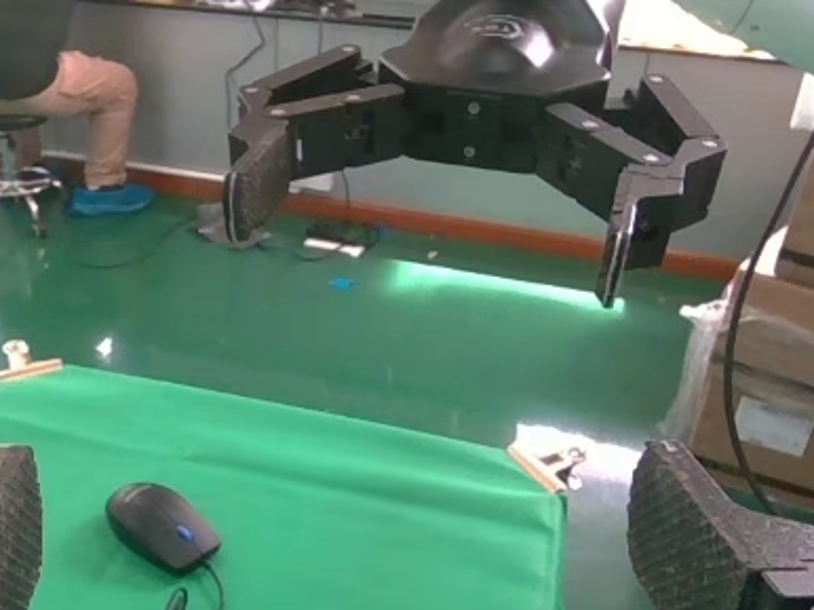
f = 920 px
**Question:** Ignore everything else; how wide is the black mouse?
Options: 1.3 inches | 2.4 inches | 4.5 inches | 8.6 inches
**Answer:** 2.4 inches

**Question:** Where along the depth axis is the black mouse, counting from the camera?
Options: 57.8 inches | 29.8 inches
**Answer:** 29.8 inches

